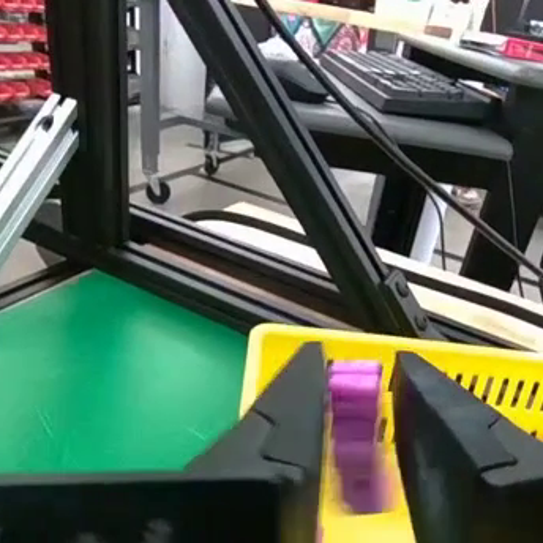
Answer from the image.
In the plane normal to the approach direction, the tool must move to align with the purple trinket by 0.2 cm to the left and 0.7 cm down.
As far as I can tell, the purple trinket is 10.6 cm from the camera.
